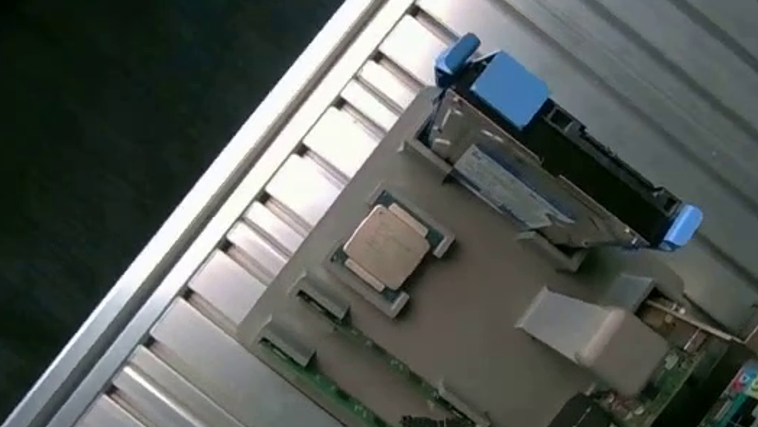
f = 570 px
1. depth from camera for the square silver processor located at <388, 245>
About 35 centimeters.
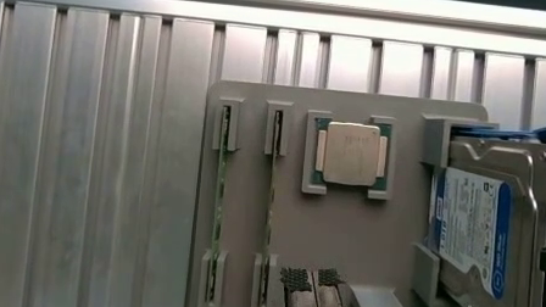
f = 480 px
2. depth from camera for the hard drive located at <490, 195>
About 26 centimeters.
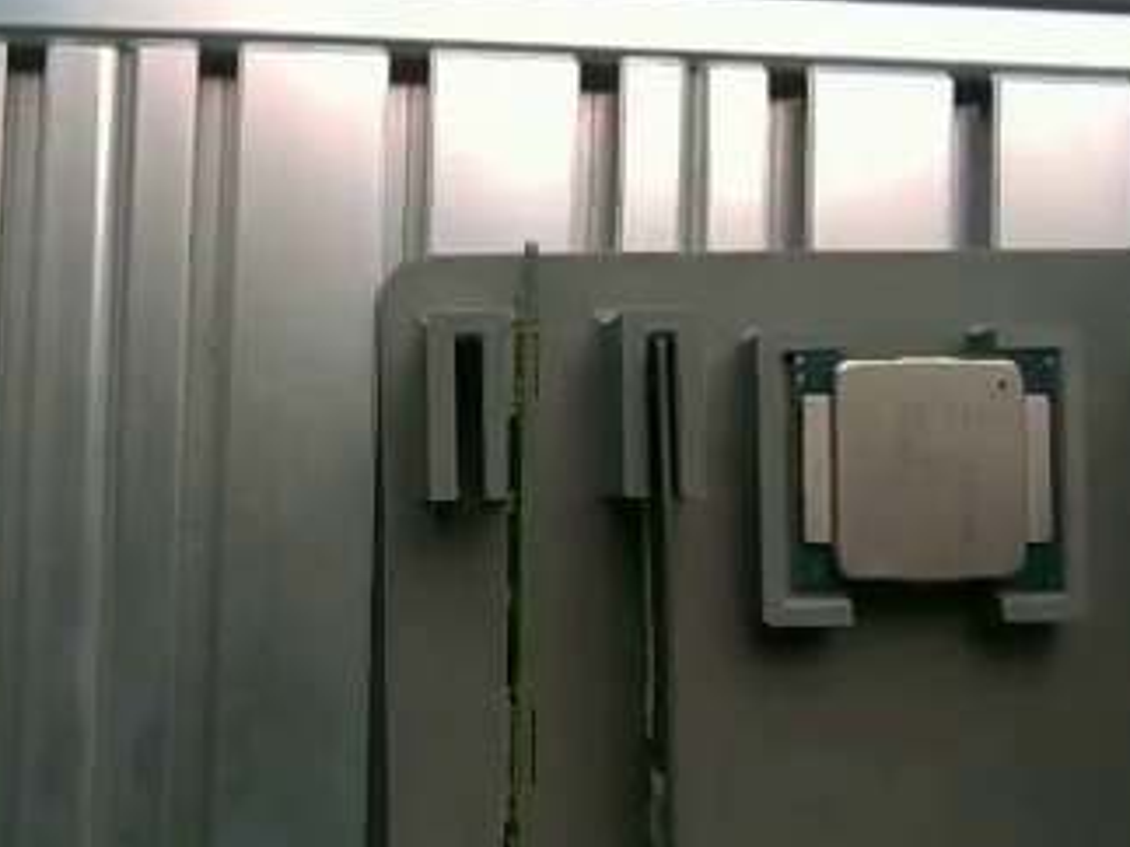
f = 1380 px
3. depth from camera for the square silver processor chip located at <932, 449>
About 27 centimeters.
